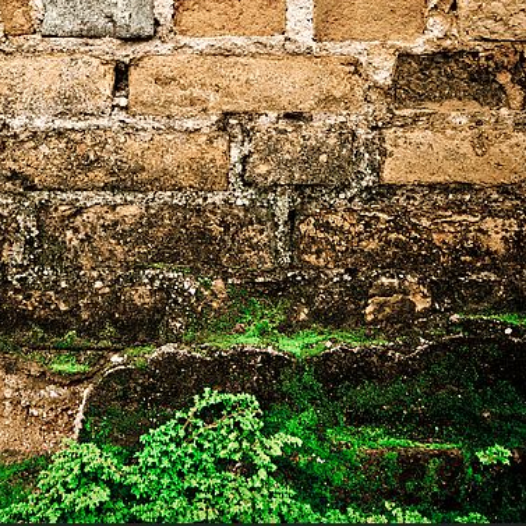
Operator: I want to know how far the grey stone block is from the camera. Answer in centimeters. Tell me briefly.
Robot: About 78.4 cm from the camera.
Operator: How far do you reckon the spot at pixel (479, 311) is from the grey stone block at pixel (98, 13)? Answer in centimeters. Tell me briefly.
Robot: Somewhere around 45.6 cm.
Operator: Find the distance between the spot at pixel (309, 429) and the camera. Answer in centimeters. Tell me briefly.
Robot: About 77.7 cm.
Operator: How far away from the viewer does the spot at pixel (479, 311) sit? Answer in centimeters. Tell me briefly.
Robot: I'd say 79.1 cm.
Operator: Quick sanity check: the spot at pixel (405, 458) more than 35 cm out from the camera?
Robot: Yes
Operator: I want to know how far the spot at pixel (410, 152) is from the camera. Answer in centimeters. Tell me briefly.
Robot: I'd estimate 79.4 cm.
